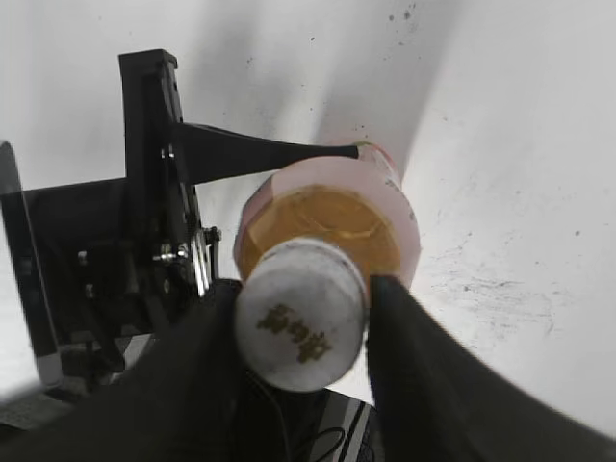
(1) For this image, is the surface at 176,180 less than 0.5m away from the camera?
(A) Yes
(B) No
Solution: A
(2) For this image, is the surface at 398,231 less than 0.067m away from the camera?
(A) No
(B) Yes
Solution: A
(3) For this image, is the surface at 179,328 less than 0.21m away from the camera?
(A) No
(B) Yes
Solution: B
(4) For this image, is the white cap at 300,326 less than 0.05m away from the camera?
(A) No
(B) Yes
Solution: A
(5) For this image, is the surface at 60,106 less than 0.67m away from the camera?
(A) Yes
(B) No
Solution: A
(6) For this image, is the surface at 299,207 less than 0.096m away from the camera?
(A) Yes
(B) No
Solution: B
